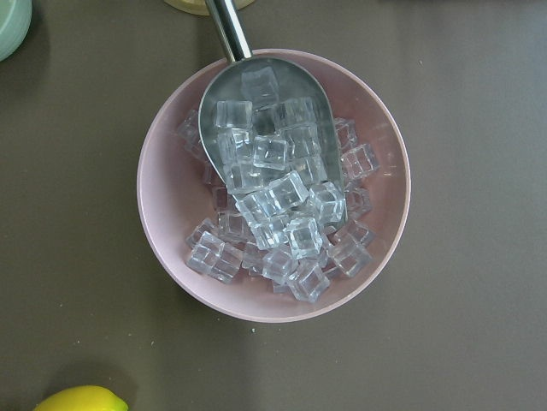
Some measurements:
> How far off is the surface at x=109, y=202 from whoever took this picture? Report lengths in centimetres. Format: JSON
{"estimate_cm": 38.9}
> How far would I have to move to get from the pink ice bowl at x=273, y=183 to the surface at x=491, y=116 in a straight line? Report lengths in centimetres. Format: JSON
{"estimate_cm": 23.6}
